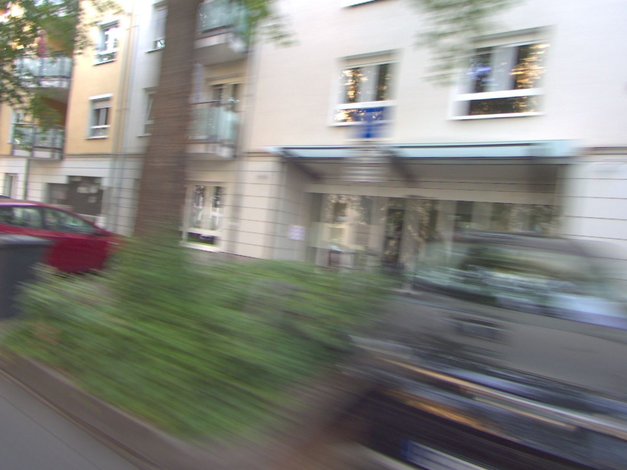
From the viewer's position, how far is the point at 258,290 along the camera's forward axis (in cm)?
420

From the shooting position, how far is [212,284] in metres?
4.61

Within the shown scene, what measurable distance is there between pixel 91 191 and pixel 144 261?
49.7 ft

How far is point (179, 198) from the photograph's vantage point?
356 centimetres

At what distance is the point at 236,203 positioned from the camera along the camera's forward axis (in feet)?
35.5

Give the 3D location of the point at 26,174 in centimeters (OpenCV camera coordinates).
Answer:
(-1305, -266, 1730)

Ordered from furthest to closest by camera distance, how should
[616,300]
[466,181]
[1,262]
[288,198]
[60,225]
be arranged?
[288,198], [466,181], [60,225], [1,262], [616,300]

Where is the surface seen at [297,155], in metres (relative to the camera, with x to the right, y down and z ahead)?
(-0.40, -1.93, 9.78)

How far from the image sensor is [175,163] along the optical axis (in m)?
3.52

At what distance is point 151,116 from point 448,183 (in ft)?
24.7

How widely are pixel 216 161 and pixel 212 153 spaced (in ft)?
3.59

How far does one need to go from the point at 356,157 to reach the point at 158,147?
2.80m

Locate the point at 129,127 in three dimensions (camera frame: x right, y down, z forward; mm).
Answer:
(-6607, -3714, 13791)

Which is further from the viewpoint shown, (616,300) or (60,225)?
(60,225)

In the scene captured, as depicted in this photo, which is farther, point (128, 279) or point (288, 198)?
point (288, 198)

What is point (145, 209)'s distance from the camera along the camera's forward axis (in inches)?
137

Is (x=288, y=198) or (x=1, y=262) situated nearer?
(x=1, y=262)

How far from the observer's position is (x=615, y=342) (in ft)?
7.13

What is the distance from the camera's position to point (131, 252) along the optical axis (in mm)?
3540

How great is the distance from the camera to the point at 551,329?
2.32 metres

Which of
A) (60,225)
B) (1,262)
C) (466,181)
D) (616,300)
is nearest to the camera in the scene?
(616,300)

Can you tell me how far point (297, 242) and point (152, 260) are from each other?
25.6 feet

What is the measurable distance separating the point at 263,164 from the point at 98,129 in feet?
28.9
